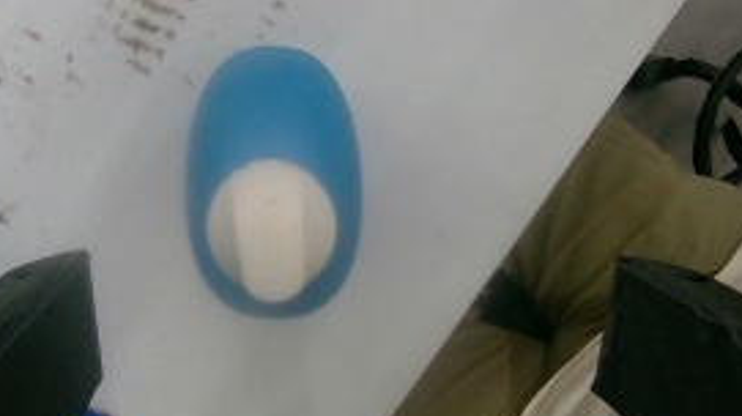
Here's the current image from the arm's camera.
- grip width for the white cap at x=269, y=214: 3.2 cm
